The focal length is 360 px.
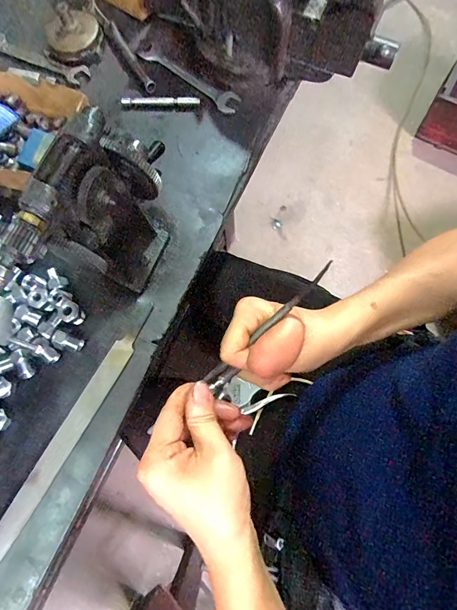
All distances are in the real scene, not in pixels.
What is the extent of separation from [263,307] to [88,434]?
0.813 feet

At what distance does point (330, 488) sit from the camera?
433 millimetres

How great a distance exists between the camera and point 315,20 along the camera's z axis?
43.8cm

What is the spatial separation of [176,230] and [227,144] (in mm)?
142

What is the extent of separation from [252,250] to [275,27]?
0.67 m

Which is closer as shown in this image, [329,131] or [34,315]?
[34,315]

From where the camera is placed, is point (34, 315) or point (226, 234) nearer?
point (34, 315)

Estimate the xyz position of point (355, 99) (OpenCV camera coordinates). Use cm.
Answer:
(41.6, -67.6, 119.7)

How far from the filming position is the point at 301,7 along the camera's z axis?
43.0cm

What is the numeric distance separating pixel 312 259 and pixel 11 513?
931 millimetres

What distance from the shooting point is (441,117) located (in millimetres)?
1089

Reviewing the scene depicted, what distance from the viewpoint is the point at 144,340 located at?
1.356ft

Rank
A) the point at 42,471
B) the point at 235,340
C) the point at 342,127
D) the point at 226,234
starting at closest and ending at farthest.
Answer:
1. the point at 235,340
2. the point at 42,471
3. the point at 226,234
4. the point at 342,127

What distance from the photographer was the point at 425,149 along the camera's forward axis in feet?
3.91

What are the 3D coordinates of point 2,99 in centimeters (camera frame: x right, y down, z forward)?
(-29.7, -26.9, 47.8)

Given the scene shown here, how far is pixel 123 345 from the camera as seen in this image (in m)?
0.41

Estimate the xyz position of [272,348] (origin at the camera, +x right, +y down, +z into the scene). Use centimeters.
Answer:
(3.2, 3.1, 26.1)

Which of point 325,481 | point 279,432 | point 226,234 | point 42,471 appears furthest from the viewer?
point 226,234

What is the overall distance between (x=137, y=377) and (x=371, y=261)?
2.878ft

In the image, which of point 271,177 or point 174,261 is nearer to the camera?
point 174,261

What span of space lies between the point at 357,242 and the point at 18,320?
0.95 meters

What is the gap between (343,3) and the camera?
0.39 meters

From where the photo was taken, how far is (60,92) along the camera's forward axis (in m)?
0.47
